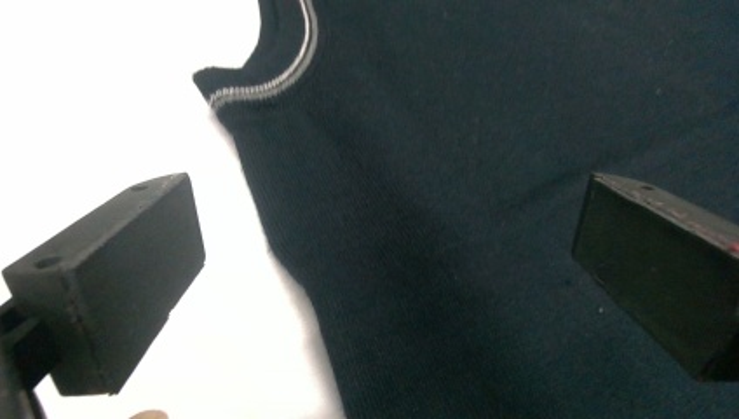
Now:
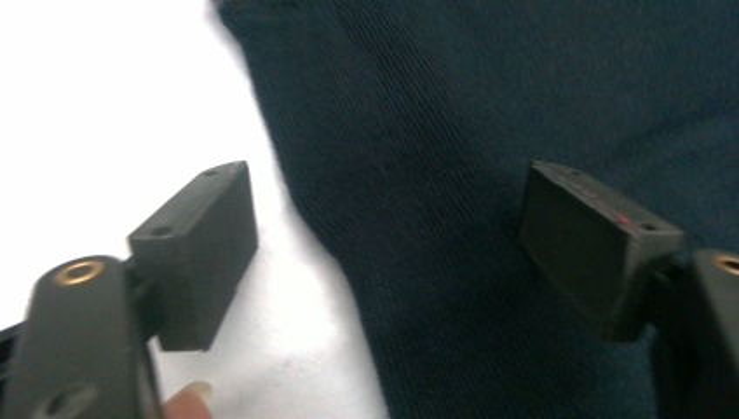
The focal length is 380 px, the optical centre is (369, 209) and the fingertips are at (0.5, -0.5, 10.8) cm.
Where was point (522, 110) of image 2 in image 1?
[454, 167]
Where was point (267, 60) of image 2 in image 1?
[252, 145]
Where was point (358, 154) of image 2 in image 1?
[321, 209]
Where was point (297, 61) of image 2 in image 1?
[271, 143]
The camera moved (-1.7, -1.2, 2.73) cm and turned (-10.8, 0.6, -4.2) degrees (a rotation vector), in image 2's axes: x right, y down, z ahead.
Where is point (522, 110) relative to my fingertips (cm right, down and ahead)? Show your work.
Match in image 1: (454, 167)
Lens distortion: small
Corrected for the turn = (454, 167) rotated by (10.8, -0.6, 4.2) degrees = (459, 99)
Disparity in x = 459 - 522 = -63 px
Pixels from centre = 459 - 369 = 90 px
Depth = (focal length * move right - pixels from centre * move ahead) / disparity = (380 * (-1.7) - 90 * 2.73) / (-63) = (-646 - 245.7) / (-63) = -891.7 / (-63) = 14.2 cm
Right of the camera = (x - centre x) * depth / focal length = (522 - 369) * 14.2 / 380 = 5.7 cm
Down from the camera = (y - centre y) * depth / focal length = (110 - 209) * 14.2 / 380 = -3.7 cm
From the fingertips = (right, down, depth) - fingertips = (5.7, -3.7, 14.2) - (0.5, -0.5, 10.8) = (5.2, -3.2, 3.4) cm
Would closing now pinch that exact spot? no
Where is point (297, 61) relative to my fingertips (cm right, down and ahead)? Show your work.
Match in image 1: (271, 143)
Lens distortion: small
Corrected for the turn = (271, 143) rotated by (10.8, -0.6, 4.2) degrees = (269, 58)
Disparity in x = 269 - 297 = -28 px
Pixels from centre = 269 - 369 = -100 px
Depth = (focal length * move right - pixels from centre * move ahead) / disparity = (380 * (-1.7) - (-100) * 2.73) / (-28) = (-646 - (-273)) / (-28) = -373 / (-28) = 13.3 cm
Right of the camera = (x - centre x) * depth / focal length = (297 - 369) * 13.3 / 380 = -2.5 cm
Down from the camera = (y - centre y) * depth / focal length = (61 - 209) * 13.3 / 380 = -5.2 cm
From the fingertips = (right, down, depth) - fingertips = (-2.5, -5.2, 13.3) - (0.5, -0.5, 10.8) = (-3.0, -4.7, 2.5) cm
Would closing now pinch that exact spot? no
